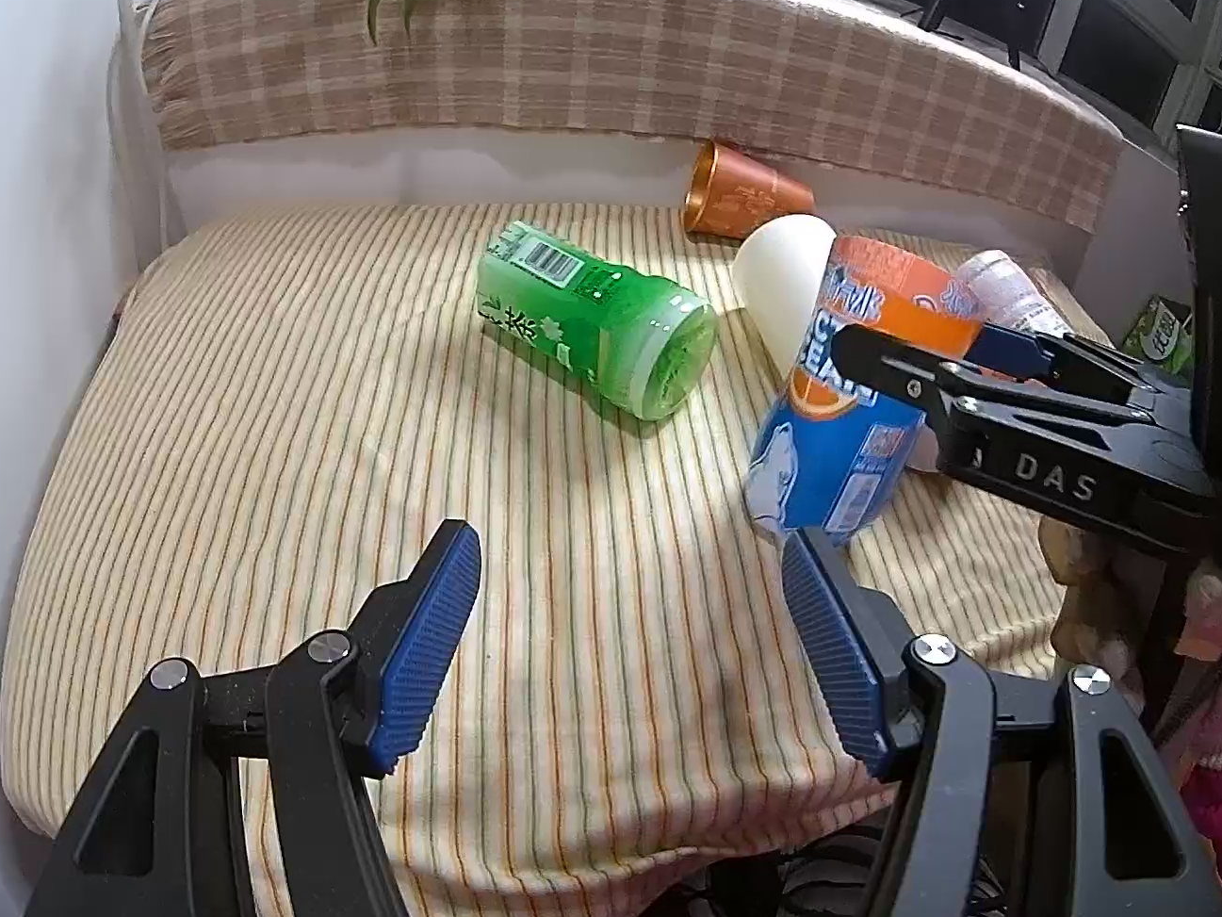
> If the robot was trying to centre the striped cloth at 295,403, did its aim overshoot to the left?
no
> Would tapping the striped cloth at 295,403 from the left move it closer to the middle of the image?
yes
